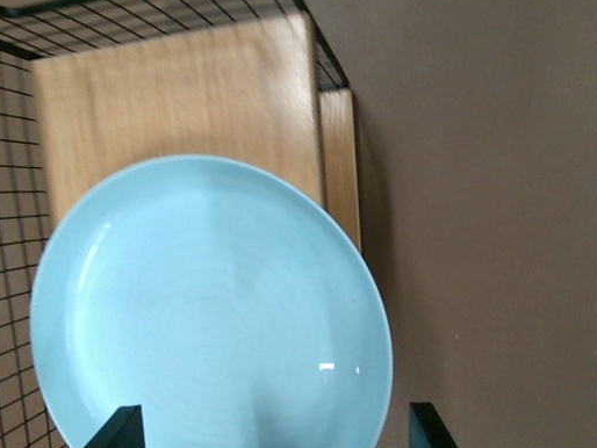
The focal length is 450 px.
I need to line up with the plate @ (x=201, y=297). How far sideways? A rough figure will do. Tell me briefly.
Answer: Probably 39 mm left.
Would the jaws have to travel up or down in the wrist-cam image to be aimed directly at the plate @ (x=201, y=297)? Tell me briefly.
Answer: Shift up.
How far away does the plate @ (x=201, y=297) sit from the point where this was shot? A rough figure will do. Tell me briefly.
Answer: 216 mm or so.
